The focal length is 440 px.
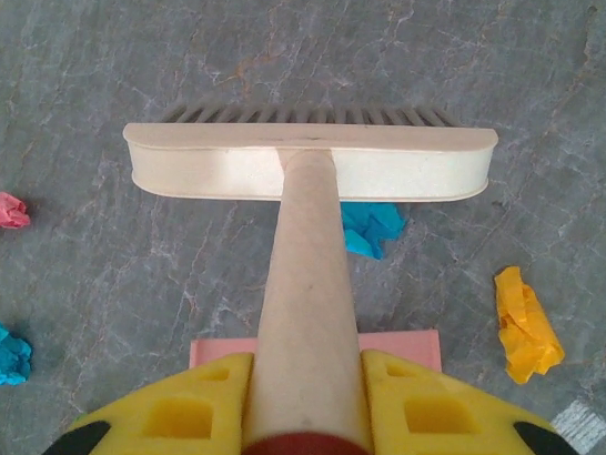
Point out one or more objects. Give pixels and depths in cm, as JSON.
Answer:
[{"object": "blue scrap", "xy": [370, 228], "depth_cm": 28.5}, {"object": "wooden brush", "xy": [311, 164], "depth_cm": 15.5}]

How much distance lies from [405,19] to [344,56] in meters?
0.047

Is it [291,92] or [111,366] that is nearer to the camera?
[291,92]

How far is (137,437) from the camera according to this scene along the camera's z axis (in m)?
0.068

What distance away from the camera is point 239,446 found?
0.226ft

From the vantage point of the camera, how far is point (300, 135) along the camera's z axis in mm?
169

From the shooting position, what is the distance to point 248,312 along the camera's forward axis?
0.315 m

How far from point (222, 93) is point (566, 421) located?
0.313 metres

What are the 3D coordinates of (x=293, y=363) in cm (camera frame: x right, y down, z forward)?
(-0.2, 2.4, 7.9)

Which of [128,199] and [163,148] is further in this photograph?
[128,199]

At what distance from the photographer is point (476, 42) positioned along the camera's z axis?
27.4 cm

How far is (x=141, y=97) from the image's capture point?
1.152 feet

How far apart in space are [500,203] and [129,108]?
0.292 metres

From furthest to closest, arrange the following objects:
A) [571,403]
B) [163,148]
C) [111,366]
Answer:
[111,366]
[571,403]
[163,148]

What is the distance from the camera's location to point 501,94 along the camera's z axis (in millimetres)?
268

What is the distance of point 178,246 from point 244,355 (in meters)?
0.260

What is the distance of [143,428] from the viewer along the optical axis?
7.1 cm

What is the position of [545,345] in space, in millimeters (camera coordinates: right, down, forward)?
(132, 64, 235)
